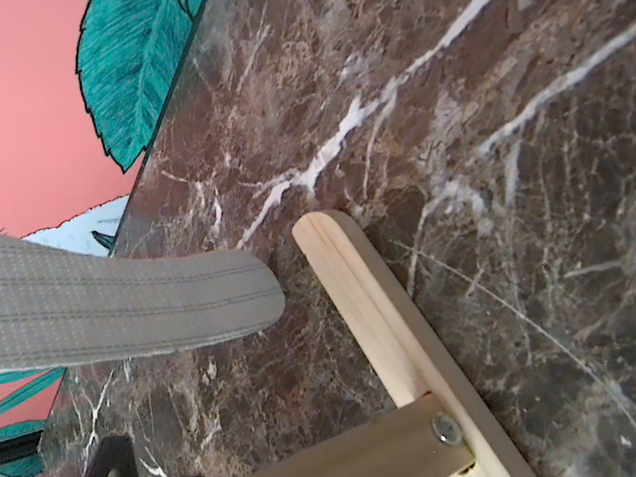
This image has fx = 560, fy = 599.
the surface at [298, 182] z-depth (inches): 12.3
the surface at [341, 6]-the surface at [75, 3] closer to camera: surface at [341, 6]
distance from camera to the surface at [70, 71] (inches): 15.6
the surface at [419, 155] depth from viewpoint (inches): 9.9
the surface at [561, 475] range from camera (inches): 8.8
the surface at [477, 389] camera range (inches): 9.7
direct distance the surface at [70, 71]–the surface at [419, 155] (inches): 11.2
